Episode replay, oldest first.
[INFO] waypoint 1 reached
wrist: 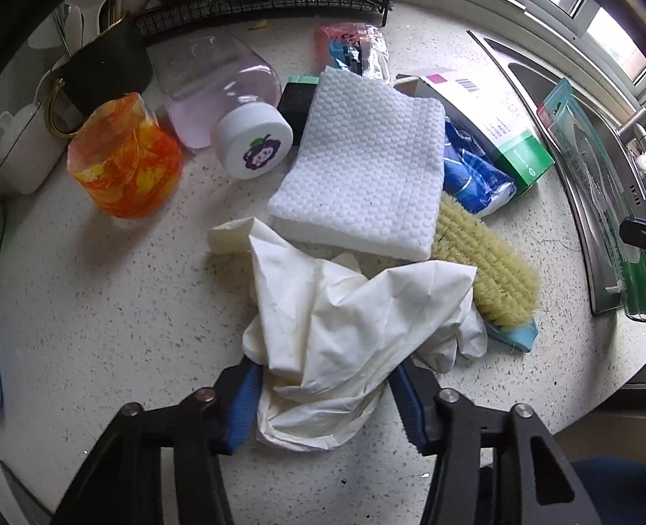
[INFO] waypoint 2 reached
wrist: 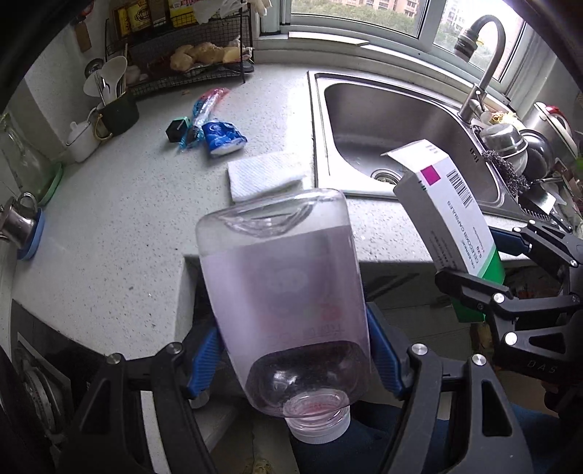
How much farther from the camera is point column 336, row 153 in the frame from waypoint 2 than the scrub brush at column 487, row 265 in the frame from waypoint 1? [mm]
195 millimeters
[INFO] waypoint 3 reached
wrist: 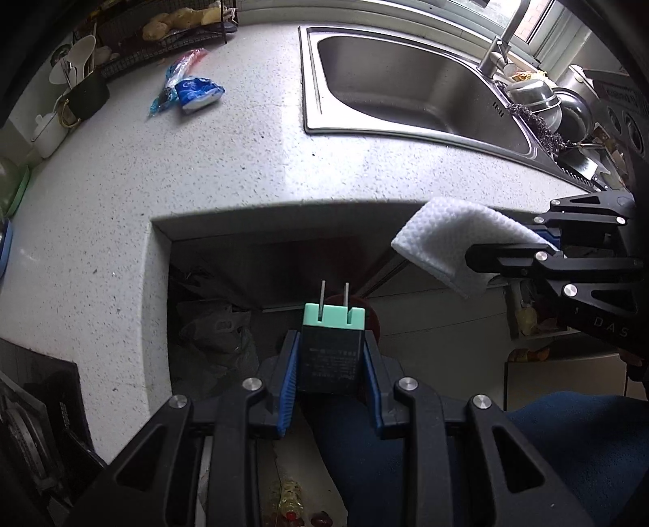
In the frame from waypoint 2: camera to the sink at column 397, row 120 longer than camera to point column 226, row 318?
yes
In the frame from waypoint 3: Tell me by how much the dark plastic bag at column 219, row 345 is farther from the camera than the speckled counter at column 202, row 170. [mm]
426 millimeters
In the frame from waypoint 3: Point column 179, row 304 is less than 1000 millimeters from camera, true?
yes
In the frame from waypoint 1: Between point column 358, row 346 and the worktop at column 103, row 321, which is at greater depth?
the worktop at column 103, row 321
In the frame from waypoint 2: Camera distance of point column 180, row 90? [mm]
397 millimeters
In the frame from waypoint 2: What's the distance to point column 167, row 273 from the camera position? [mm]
222 millimeters
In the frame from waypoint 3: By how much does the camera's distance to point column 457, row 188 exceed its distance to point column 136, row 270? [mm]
56 millimeters
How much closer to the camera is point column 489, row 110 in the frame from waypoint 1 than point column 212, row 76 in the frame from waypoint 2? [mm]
228 millimeters
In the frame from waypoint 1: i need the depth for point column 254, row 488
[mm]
96 millimeters
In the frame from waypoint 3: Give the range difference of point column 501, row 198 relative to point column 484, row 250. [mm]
114 millimeters
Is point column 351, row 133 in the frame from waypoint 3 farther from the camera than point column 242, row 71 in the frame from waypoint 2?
no
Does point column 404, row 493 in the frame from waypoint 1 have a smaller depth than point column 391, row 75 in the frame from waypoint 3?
yes
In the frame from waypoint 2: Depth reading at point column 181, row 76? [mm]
356 millimeters
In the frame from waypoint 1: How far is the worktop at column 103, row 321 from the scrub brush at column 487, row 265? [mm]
209 millimeters
